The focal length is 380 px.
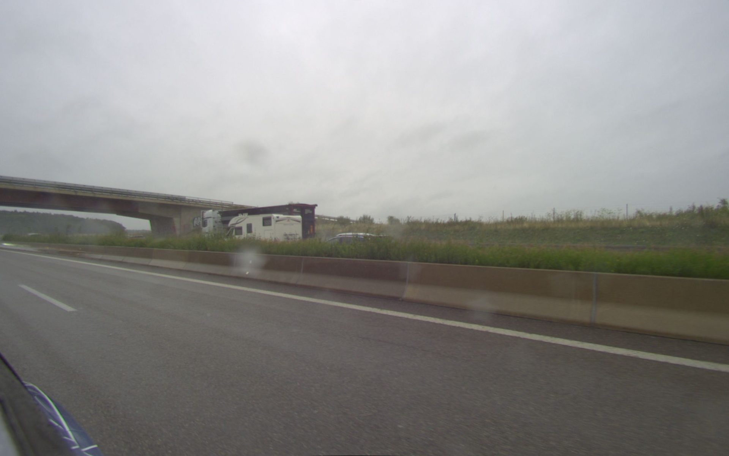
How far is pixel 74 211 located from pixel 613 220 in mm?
70438

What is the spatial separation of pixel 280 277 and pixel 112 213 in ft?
203

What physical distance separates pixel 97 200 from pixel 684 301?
68.8 m

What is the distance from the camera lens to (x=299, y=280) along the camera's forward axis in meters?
10.4

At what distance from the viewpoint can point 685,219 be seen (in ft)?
74.6

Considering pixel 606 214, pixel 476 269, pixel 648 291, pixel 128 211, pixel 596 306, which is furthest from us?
pixel 128 211

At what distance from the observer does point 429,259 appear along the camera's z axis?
8.33 metres

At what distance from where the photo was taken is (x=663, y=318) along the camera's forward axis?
5.32 metres

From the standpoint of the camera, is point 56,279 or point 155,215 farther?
point 155,215

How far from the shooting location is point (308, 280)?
33.7ft

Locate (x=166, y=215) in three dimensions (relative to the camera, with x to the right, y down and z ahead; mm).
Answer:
(-33643, -1897, 66383)

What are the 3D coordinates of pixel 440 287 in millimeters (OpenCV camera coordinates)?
(1651, 1204, 7689)

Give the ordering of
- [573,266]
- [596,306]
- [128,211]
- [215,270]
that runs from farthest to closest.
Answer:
[128,211] > [215,270] > [573,266] > [596,306]

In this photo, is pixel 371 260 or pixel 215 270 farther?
pixel 215 270

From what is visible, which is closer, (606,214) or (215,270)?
(215,270)

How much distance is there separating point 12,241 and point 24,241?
9.31m

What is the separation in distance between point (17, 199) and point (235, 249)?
58001 millimetres

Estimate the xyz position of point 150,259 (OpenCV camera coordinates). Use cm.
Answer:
(-966, 149, 1756)

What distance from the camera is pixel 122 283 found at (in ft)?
41.1

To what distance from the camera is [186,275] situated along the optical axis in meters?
14.6

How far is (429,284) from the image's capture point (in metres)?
7.83

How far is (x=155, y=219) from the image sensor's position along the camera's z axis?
65311 mm

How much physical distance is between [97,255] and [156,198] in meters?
45.7
